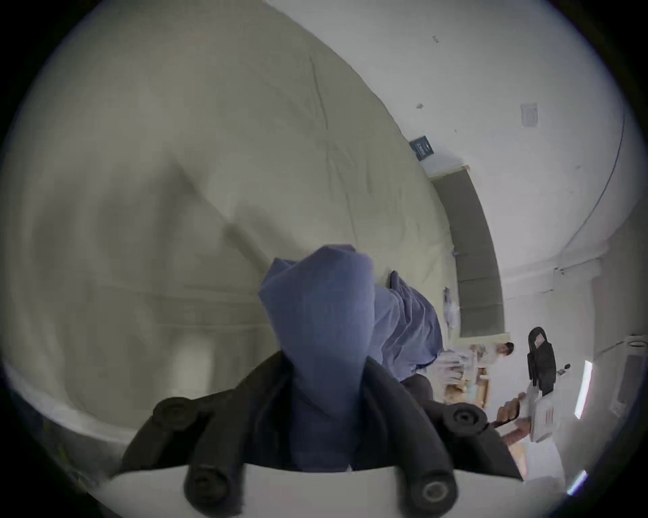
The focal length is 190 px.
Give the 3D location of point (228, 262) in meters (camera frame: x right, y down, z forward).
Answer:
(-0.070, 0.002, 0.129)

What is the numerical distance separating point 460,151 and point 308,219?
4.798 ft

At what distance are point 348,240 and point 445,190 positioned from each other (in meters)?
1.293

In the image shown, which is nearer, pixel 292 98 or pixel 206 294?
pixel 206 294

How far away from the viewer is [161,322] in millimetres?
85

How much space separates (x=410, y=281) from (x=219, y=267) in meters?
0.382

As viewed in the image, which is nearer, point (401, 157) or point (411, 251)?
point (411, 251)

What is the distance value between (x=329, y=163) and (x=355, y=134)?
162mm

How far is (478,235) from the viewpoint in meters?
0.908

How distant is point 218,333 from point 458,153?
159.9cm

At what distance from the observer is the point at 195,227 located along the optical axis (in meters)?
0.113

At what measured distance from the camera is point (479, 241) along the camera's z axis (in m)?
0.898

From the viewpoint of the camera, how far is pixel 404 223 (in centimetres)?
43.2

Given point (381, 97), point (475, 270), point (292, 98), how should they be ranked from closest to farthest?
1. point (292, 98)
2. point (381, 97)
3. point (475, 270)

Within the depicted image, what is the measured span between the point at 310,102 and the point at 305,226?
8.87 inches

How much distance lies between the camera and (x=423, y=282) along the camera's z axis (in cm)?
48.3

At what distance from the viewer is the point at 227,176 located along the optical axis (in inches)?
5.23

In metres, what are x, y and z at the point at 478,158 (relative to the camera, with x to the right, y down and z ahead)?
(1.152, -0.762, 0.989)

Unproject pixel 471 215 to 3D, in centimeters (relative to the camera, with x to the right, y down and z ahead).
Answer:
(93.7, -28.4, 96.0)

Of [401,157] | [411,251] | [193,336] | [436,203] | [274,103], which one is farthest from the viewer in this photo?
[436,203]

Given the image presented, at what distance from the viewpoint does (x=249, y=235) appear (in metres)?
0.144

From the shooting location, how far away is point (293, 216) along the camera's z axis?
18.0 cm

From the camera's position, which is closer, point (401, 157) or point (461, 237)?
point (401, 157)
